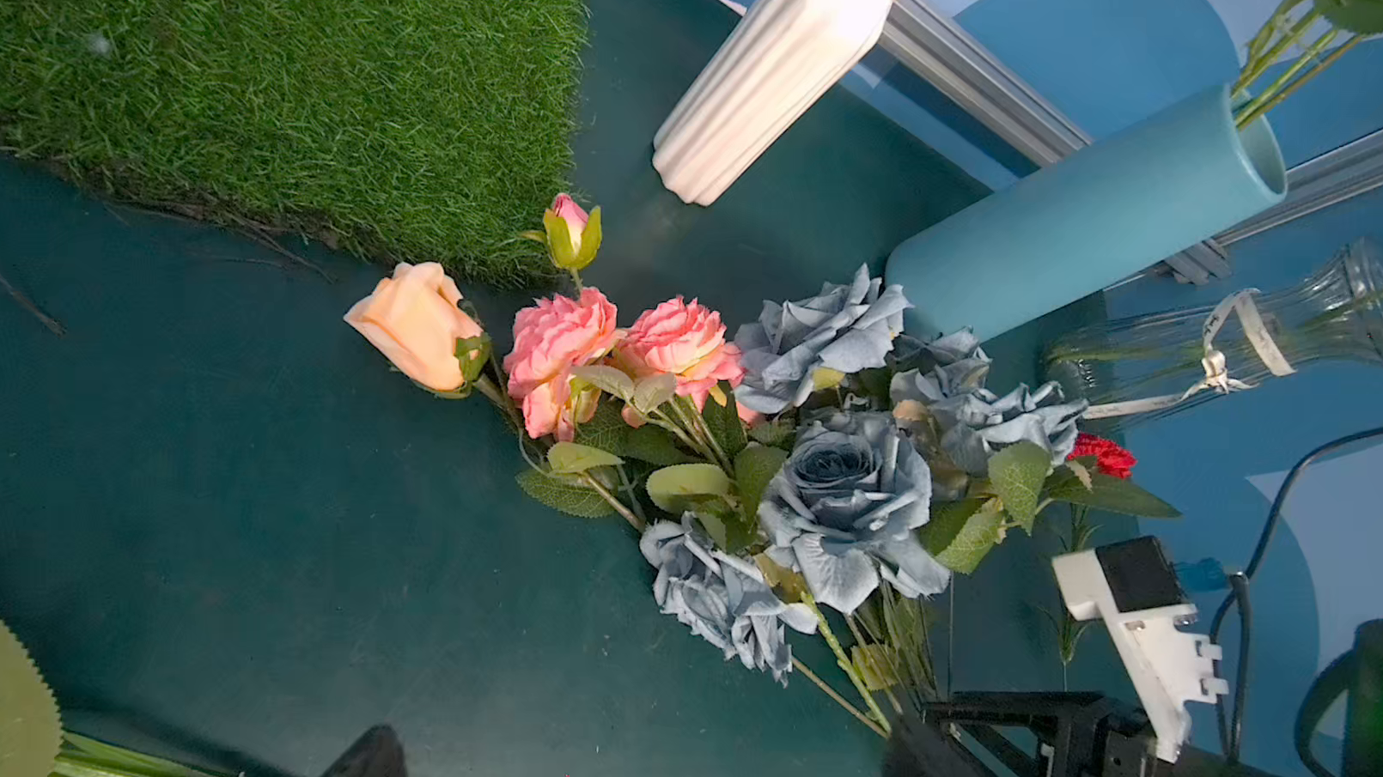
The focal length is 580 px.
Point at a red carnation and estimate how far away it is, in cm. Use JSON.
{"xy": [1095, 447], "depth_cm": 46.8}
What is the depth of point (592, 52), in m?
0.370
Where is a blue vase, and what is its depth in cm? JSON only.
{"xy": [1176, 179], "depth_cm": 31.3}
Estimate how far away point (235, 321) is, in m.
0.247
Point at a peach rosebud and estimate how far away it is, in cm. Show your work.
Position in the image: (408, 318)
Edges: (392, 362), (458, 289)
Size in pixels = sqrt((458 - 392)^2 + (362 - 289)^2) = 98 px
True size ≈ 4.1 cm
Distance from the camera = focal length * true size / size in pixels = 580 * 4.1 / 98 = 24.3 cm
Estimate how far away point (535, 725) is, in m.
0.271
